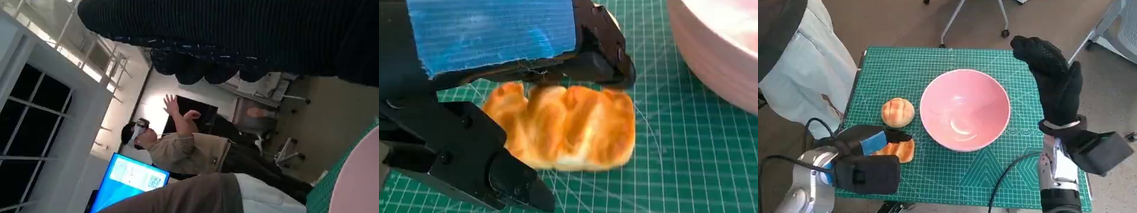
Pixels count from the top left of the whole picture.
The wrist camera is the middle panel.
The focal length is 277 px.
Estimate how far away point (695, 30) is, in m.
0.159
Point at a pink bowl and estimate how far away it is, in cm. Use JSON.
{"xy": [748, 12], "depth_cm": 25.4}
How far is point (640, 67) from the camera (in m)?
0.256
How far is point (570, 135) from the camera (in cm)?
18.0
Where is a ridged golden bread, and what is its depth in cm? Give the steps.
Location: (565, 125)
Opposite edges: (557, 169), (560, 86)
Size in the image = √((560 - 557)² + (169 - 86)²) = 83 px
Physical size ≈ 5.7 cm
Distance = focal length × physical size / size in the image = 277 × 5.7 / 83 = 19.0 cm
